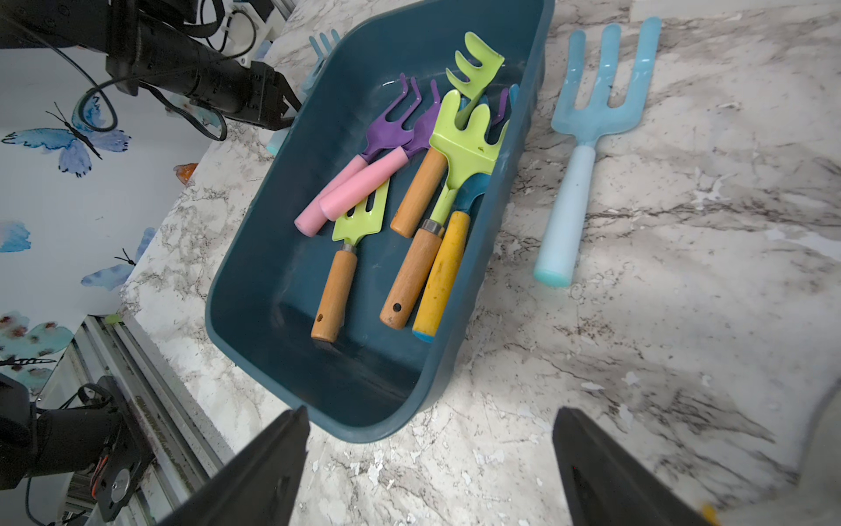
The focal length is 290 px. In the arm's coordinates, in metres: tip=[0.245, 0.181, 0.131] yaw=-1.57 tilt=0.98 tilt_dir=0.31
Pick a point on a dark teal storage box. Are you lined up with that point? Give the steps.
Dark teal storage box: pixel (363, 382)
Spot straight below the gripper: (501, 422)
Gap right in the picture ~ -0.104 m
Gap up in the picture ~ 0.025 m
Picture right, in the arm's axes = (cos(yaw), sin(yaw)) = (cos(-1.57), sin(-1.57)) = (0.001, -1.000)
Picture up, in the arm's axes = (-sin(yaw), cos(yaw)) = (1.000, 0.001)
Move = gap right * picture right + gap up * picture up = -0.104 * (0.001, -1.000) + 0.025 * (1.000, 0.001) = (0.025, 0.104) m
Goal = tip + move = (0.245, 0.181) + (0.025, 0.104) = (0.270, 0.285) m
Distance to move = sqrt(0.025**2 + 0.104**2) = 0.107 m
Lined up (within 0.02 m)? 0.107 >= 0.02, so no
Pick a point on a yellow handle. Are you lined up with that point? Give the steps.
Yellow handle: pixel (448, 260)
Spot straight below the gripper: (501, 422)
Gap right in the picture ~ -0.022 m
Gap up in the picture ~ 0.103 m
Picture right, in the arm's axes = (cos(yaw), sin(yaw)) = (cos(-1.57), sin(-1.57)) = (0.001, -1.000)
Picture up, in the arm's axes = (-sin(yaw), cos(yaw)) = (1.000, 0.001)
Move = gap right * picture right + gap up * picture up = -0.022 * (0.001, -1.000) + 0.103 * (1.000, 0.001) = (0.103, 0.022) m
Goal = tip + move = (0.245, 0.181) + (0.103, 0.022) = (0.348, 0.203) m
Distance to move = sqrt(0.103**2 + 0.022**2) = 0.105 m
Lined up (within 0.02 m)? 0.105 >= 0.02, so no
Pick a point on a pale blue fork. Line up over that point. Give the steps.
Pale blue fork: pixel (597, 121)
Spot straight below the gripper: (501, 422)
Gap right in the picture ~ 0.101 m
Gap up in the picture ~ 0.200 m
Picture right, in the arm's axes = (cos(yaw), sin(yaw)) = (cos(-1.57), sin(-1.57)) = (0.001, -1.000)
Picture up, in the arm's axes = (-sin(yaw), cos(yaw)) = (1.000, 0.001)
Move = gap right * picture right + gap up * picture up = 0.101 * (0.001, -1.000) + 0.200 * (1.000, 0.001) = (0.200, -0.101) m
Goal = tip + move = (0.245, 0.181) + (0.200, -0.101) = (0.445, 0.080) m
Distance to move = sqrt(0.200**2 + (-0.101)**2) = 0.224 m
Lined up before the move (within 0.02 m)? 0.224 >= 0.02, so no
